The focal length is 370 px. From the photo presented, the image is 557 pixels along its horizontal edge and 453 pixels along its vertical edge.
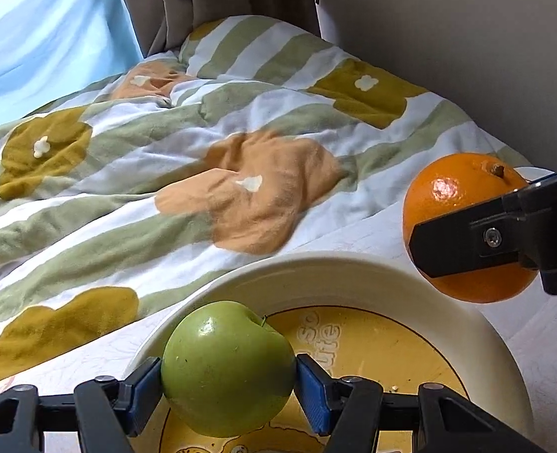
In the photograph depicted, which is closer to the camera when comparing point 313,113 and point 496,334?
point 496,334

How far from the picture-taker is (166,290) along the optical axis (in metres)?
0.45

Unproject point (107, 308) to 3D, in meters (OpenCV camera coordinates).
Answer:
(-0.221, 0.102, 0.437)

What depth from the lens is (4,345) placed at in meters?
0.41

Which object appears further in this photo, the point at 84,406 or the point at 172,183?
the point at 172,183

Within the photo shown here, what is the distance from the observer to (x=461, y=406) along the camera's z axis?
83 mm

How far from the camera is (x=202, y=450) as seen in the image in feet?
0.52

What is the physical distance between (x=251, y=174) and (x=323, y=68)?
1.329 ft

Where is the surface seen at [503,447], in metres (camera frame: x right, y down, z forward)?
(0.051, 0.044, 0.059)

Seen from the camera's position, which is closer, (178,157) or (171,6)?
(178,157)

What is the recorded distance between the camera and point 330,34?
3.951 ft

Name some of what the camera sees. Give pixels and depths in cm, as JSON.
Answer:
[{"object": "green apple", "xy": [228, 368], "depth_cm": 11.7}, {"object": "rumpled striped flower-print duvet", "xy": [135, 173], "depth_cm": 60.9}, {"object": "wall", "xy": [485, 33], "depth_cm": 69.0}, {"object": "cream bowl", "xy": [500, 348], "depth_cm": 15.5}]

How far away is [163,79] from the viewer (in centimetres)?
89.5

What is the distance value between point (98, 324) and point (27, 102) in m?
1.05

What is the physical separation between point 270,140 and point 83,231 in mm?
343

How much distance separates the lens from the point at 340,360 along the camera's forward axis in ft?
0.61

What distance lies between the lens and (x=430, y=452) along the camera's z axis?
0.200 feet

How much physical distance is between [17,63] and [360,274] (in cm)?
133.4
